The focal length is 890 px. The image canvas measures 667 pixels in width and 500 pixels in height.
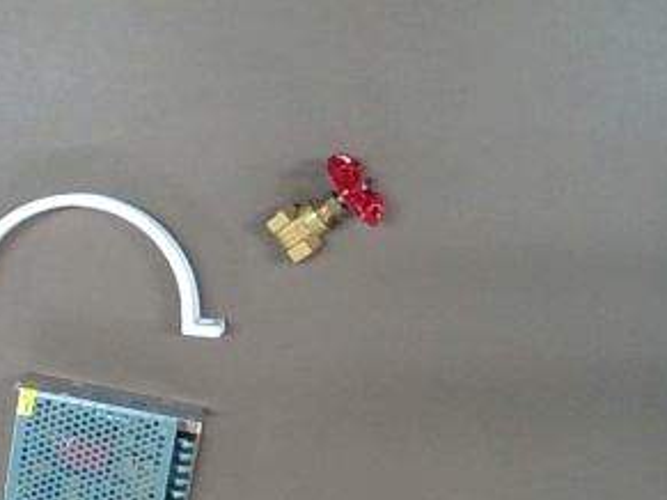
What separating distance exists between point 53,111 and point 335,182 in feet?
0.646

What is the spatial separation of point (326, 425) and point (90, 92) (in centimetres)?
28.3

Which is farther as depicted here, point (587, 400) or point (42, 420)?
point (587, 400)

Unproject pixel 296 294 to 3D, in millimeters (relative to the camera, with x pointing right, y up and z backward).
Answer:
(-27, -31, -618)

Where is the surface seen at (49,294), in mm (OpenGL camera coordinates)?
(-199, -31, -602)

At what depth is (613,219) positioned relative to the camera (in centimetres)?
63.1

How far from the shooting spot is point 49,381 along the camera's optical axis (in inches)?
23.49

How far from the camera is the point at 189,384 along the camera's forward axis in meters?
0.618

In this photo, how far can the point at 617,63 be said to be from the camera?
61.9 cm

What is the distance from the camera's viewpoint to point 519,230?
24.67 inches

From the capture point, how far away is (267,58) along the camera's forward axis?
1.958 ft

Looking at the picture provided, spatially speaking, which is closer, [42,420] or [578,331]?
[42,420]

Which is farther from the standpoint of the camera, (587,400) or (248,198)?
(587,400)

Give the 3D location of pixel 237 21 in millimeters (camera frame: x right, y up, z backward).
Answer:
(-65, 150, -592)

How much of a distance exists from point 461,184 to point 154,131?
210 mm

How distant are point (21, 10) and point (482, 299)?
368mm

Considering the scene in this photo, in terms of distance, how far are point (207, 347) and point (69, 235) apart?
4.87 inches

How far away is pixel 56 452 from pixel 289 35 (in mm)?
321

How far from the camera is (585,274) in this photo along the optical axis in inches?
24.98

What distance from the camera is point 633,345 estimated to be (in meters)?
0.644

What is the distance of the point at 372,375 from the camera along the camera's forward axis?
629 millimetres
